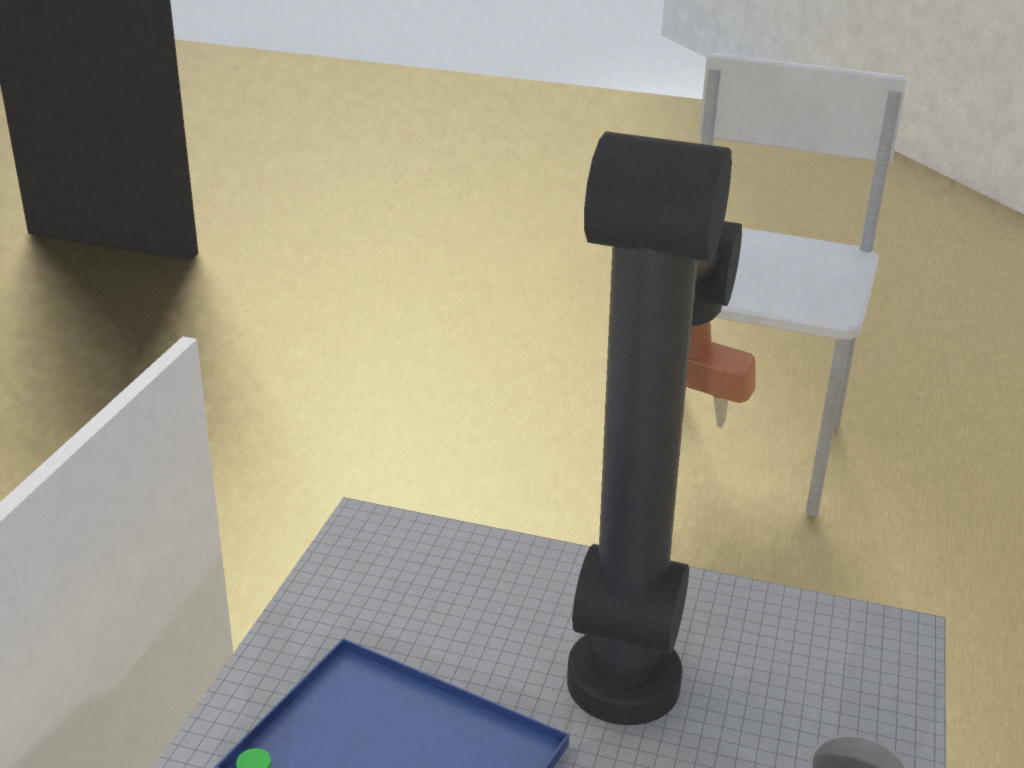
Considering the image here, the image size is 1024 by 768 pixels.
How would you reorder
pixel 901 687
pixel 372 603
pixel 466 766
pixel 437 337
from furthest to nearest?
pixel 437 337, pixel 372 603, pixel 901 687, pixel 466 766

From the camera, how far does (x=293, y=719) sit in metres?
1.295

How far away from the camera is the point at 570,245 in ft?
12.787

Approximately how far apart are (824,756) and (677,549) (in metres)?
1.439

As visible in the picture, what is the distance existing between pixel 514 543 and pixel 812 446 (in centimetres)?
156.3

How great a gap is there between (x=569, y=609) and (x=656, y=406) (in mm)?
434

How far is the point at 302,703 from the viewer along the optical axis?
131.4cm

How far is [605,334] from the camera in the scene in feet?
11.174

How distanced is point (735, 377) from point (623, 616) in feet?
1.136

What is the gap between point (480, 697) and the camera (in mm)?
1310

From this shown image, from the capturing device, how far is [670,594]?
1.240 metres

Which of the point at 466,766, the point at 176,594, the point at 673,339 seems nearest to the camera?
the point at 673,339

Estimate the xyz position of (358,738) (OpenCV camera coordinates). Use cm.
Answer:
(-15.5, 35.8, 127.5)

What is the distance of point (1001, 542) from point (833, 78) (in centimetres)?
103.7

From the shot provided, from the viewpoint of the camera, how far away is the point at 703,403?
122.47 inches

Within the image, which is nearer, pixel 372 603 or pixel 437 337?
pixel 372 603

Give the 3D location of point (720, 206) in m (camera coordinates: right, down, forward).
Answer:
(0.166, -0.142, 1.009)

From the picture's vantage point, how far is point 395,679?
1348 mm

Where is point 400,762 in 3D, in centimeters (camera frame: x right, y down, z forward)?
(-11.0, 37.4, 124.9)

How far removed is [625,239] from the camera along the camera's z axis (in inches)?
39.50

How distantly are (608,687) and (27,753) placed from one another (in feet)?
2.093

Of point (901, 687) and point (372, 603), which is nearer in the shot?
point (901, 687)

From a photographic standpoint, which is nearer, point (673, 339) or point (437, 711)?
point (673, 339)
